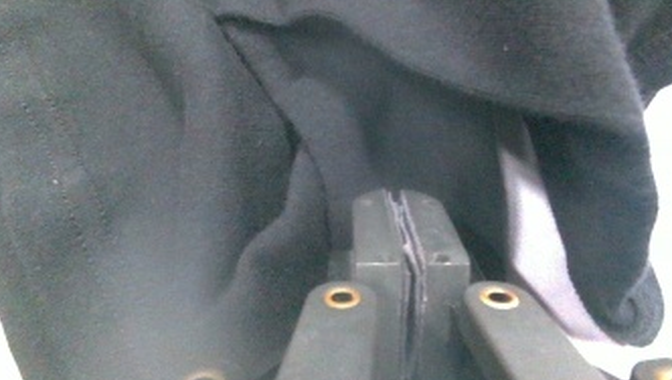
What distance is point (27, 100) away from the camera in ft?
0.494

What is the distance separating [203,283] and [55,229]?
0.134ft

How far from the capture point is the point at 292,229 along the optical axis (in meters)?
0.119

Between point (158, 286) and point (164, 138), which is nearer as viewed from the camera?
point (158, 286)

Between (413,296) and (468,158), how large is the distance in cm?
4.6

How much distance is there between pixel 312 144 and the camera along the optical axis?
129 mm

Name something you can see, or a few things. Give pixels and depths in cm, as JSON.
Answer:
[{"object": "shirt", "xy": [128, 160], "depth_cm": 14.0}]

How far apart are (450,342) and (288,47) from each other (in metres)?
0.106

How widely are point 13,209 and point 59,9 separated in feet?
0.311

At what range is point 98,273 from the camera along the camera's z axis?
0.120 m

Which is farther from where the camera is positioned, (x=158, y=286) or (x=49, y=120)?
(x=49, y=120)

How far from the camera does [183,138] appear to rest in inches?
5.50

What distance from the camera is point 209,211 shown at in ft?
0.405

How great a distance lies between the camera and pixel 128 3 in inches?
6.50

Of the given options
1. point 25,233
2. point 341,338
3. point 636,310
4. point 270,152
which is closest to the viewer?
point 341,338

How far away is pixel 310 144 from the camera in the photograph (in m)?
0.129

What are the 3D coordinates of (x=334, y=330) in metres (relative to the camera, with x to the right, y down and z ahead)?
(0.000, 0.020, 0.062)

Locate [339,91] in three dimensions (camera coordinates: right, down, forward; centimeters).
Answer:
(0.1, -3.0, 13.7)
